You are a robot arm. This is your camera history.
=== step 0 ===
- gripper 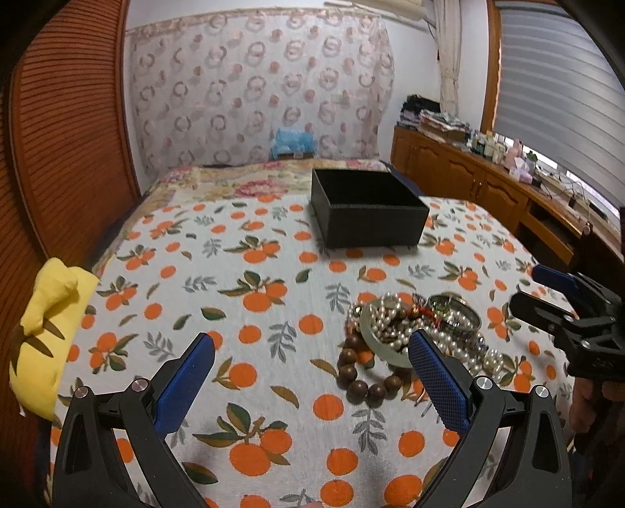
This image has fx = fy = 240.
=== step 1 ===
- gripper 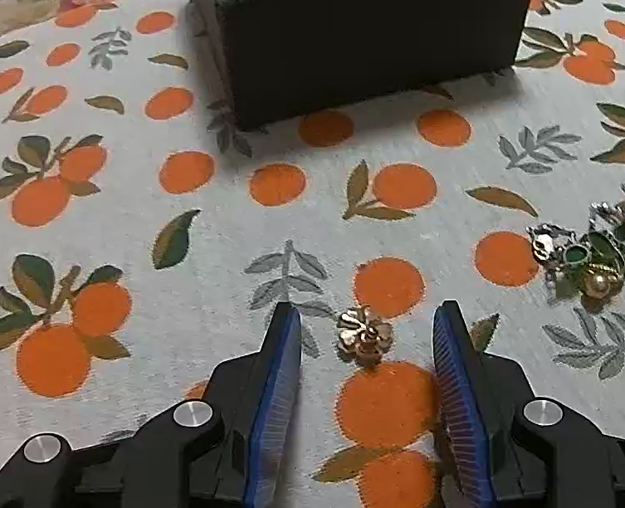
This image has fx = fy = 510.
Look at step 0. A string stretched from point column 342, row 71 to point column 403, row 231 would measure 2066 mm.
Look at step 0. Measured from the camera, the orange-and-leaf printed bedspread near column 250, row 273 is 246 mm away.
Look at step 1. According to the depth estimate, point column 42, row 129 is 199 mm from the camera.
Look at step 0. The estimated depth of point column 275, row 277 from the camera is 244 mm.
